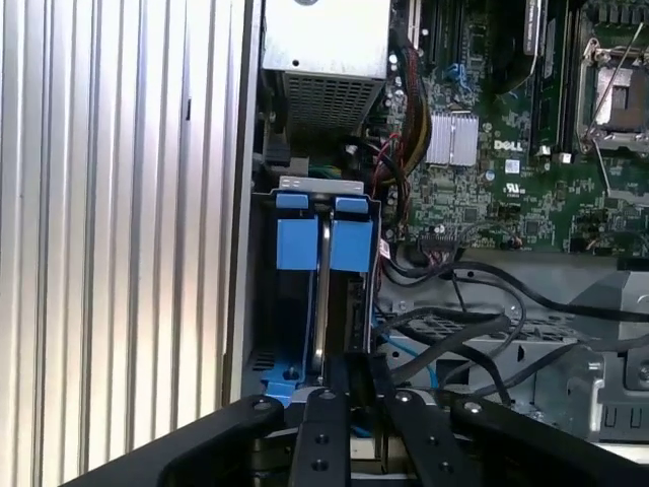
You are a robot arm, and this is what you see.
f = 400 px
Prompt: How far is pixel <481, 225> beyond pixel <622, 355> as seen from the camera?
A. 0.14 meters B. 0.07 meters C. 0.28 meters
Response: B. 0.07 meters

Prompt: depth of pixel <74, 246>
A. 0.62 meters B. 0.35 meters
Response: B. 0.35 meters

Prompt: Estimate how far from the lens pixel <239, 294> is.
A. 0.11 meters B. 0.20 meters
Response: B. 0.20 meters

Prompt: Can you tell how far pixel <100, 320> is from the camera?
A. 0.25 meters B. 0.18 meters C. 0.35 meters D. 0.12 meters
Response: C. 0.35 meters

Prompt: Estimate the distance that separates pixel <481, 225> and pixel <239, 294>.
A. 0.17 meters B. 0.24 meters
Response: B. 0.24 meters

